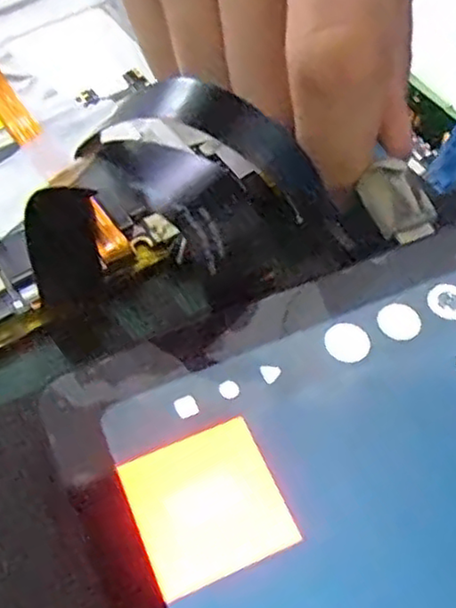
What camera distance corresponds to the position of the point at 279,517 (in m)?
0.103

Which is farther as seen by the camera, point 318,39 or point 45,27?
point 45,27

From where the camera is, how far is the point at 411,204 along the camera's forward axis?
134 millimetres

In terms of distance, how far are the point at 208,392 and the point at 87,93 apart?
0.111 meters

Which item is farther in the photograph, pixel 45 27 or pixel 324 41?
pixel 45 27

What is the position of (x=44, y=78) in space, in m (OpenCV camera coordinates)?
(-0.051, -0.063, 0.193)

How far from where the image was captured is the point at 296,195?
13.8 cm

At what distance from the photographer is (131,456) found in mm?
107

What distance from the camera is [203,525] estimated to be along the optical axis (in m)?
0.103

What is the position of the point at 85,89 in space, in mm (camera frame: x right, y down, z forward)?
(-39, -59, 190)

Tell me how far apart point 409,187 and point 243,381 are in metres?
0.053

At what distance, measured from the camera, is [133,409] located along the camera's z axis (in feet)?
0.363

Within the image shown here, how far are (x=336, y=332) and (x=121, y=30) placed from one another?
134 mm

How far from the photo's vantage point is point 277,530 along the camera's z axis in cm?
10.2

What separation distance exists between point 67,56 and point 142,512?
0.144 meters

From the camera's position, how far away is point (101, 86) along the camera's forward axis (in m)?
0.192

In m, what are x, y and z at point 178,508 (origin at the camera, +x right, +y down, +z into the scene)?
(-0.007, 0.030, 0.104)

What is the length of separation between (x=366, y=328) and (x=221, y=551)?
0.044m

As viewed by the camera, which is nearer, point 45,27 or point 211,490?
point 211,490

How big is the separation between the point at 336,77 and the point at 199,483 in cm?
6.9

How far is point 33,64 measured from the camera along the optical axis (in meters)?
0.197
